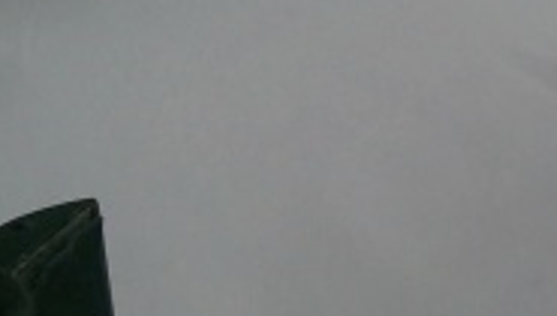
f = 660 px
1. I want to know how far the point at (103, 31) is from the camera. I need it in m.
Roughly 0.330 m.
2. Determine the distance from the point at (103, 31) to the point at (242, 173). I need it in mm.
Roughly 118 mm.
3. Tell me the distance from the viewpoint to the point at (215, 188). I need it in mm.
Roughly 258 mm.
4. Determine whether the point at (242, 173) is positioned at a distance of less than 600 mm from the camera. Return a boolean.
True
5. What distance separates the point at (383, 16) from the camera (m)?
Roughly 0.304 m.
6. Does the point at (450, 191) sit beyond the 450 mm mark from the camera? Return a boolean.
False
